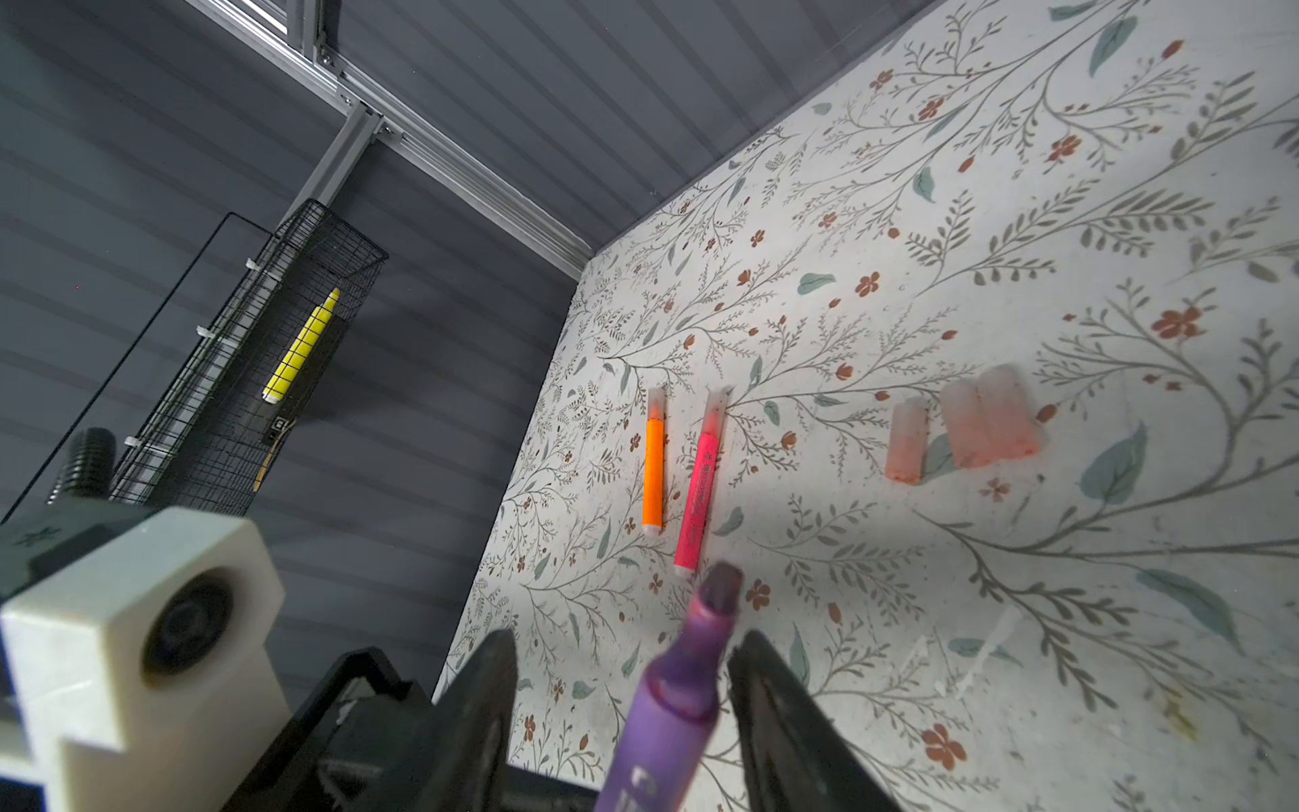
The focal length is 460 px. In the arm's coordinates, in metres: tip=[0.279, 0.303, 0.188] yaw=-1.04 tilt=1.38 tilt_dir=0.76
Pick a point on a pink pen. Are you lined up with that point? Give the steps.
Pink pen: at (699, 484)
Where the gripper would land if lowered vertically: (968, 762)
Error right in the picture ≈ -0.096 m
Error up in the picture ≈ 0.166 m
Picture right, in the arm's axes = (cos(yaw), sin(yaw)) = (cos(-1.04), sin(-1.04)) = (0.506, -0.862)
Picture up, in the arm's axes = (-sin(yaw), cos(yaw)) = (0.862, 0.506)
Move = error right × picture right + error up × picture up = -0.096 × (0.506, -0.862) + 0.166 × (0.862, 0.506) = (0.095, 0.167) m
Target = tip + move = (0.279, 0.303) + (0.095, 0.167) = (0.374, 0.470) m
Length of the move = √(0.095² + 0.167²) = 0.192 m
Lined up (within 0.02 m)? 0.192 ≥ 0.02, so no
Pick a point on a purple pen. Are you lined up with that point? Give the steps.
Purple pen: at (685, 692)
Where the gripper would land if lowered vertically: (968, 762)
Error right in the picture ≈ 0.016 m, ignoring height (the point only appears left of the landing spot because of the viewpoint)
Error up in the picture ≈ -0.009 m, ignoring height (the point only appears above the landing spot because of the viewpoint)
Picture right, in the arm's axes = (cos(yaw), sin(yaw)) = (cos(-1.04), sin(-1.04)) = (0.506, -0.862)
Picture up, in the arm's axes = (-sin(yaw), cos(yaw)) = (0.862, 0.506)
Move = error right × picture right + error up × picture up = 0.016 × (0.506, -0.862) + (-0.009) × (0.862, 0.506) = (0.000, -0.018) m
Target = tip + move = (0.279, 0.303) + (0.000, -0.018) = (0.279, 0.285) m
Length of the move = √(0.000² + (-0.018)²) = 0.018 m
Lined up (within 0.02 m)? 0.018 < 0.02, so yes
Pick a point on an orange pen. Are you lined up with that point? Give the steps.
Orange pen: at (653, 467)
Where the gripper would land if lowered vertically: (968, 762)
Error right in the picture ≈ -0.141 m
Error up in the picture ≈ 0.206 m
Picture right, in the arm's axes = (cos(yaw), sin(yaw)) = (cos(-1.04), sin(-1.04)) = (0.506, -0.862)
Picture up, in the arm's axes = (-sin(yaw), cos(yaw)) = (0.862, 0.506)
Move = error right × picture right + error up × picture up = -0.141 × (0.506, -0.862) + 0.206 × (0.862, 0.506) = (0.106, 0.226) m
Target = tip + move = (0.279, 0.303) + (0.106, 0.226) = (0.385, 0.529) m
Length of the move = √(0.106² + 0.226²) = 0.250 m
Lined up (within 0.02 m)? 0.250 ≥ 0.02, so no
